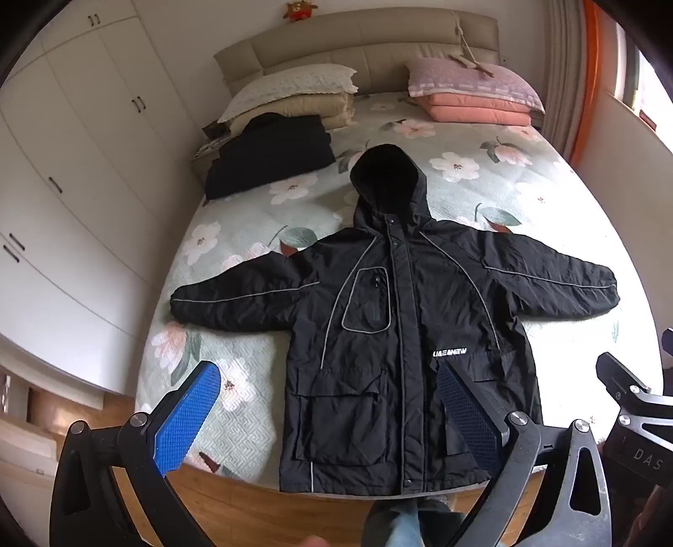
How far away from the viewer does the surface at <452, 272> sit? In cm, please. About 56.5cm from the camera.
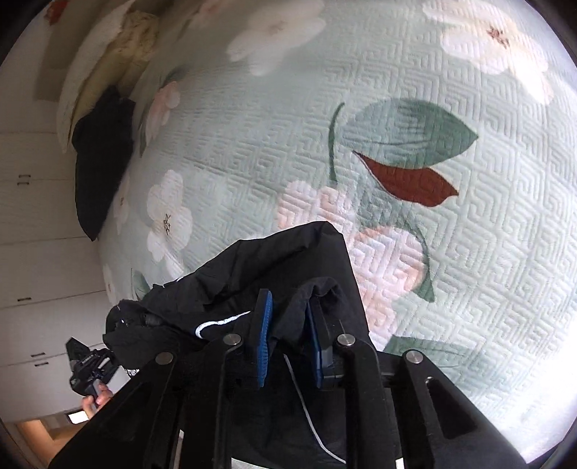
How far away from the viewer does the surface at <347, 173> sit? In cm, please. About 20.1cm from the camera.
